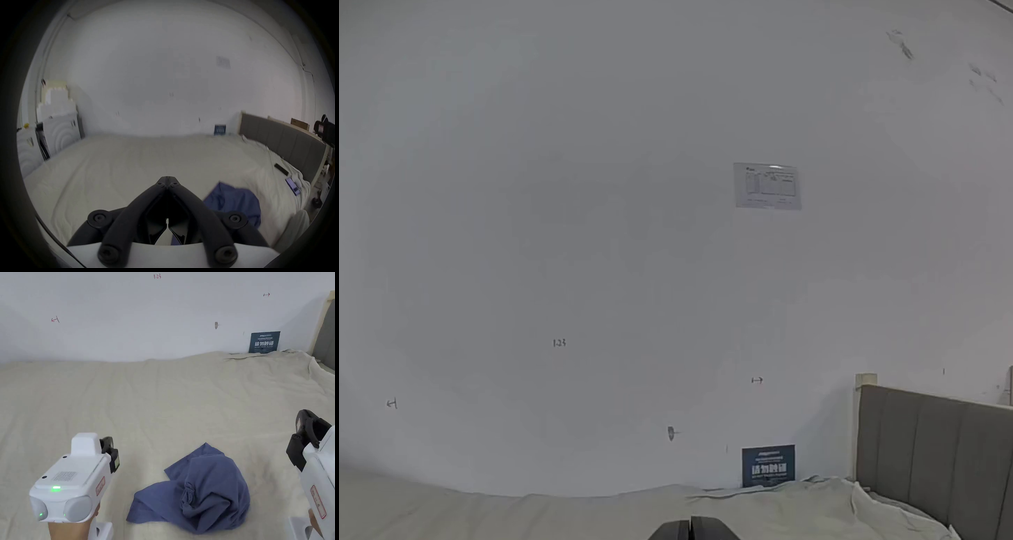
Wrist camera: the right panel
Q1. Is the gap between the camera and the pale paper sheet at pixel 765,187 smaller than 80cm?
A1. No.

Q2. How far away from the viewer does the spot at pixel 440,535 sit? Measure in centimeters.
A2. About 66.2cm.

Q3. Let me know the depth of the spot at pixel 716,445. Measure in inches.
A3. About 44.0in.

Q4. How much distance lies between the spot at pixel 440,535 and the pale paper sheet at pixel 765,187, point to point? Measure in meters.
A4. About 1.361m.

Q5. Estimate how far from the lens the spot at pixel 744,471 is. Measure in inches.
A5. About 43.4in.

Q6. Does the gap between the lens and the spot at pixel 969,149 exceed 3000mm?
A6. No.

